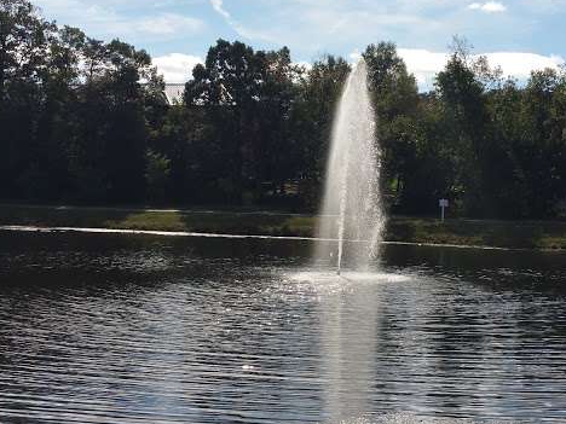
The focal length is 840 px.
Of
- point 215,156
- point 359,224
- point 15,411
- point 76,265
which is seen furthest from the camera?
point 215,156

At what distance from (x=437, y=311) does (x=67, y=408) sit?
15569mm

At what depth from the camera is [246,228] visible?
213ft

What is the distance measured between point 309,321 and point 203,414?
10449 mm

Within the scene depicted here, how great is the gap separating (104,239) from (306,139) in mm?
27430

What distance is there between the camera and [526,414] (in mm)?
16471

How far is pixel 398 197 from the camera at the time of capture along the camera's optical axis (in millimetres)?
76513

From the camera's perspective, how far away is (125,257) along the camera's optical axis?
150 ft

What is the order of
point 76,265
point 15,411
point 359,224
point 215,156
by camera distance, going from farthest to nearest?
1. point 215,156
2. point 359,224
3. point 76,265
4. point 15,411

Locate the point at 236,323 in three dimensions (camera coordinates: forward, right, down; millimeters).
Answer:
(26104, -1414, 3425)

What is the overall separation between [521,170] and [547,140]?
378cm

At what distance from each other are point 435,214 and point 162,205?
84.1 ft

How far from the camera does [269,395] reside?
58.4ft

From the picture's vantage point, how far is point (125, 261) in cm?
4390

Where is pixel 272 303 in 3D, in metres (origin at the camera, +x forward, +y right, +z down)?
(30.16, -0.35, 3.28)

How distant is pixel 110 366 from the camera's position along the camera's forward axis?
2054cm

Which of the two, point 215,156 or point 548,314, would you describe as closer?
point 548,314

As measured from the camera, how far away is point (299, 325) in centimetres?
2591

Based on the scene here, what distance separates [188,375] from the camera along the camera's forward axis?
1960cm

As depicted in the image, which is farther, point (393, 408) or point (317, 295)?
point (317, 295)

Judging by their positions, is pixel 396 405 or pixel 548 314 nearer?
pixel 396 405

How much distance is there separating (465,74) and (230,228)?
2510 centimetres

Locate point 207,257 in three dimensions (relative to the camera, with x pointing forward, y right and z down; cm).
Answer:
(4658, -411, 252)
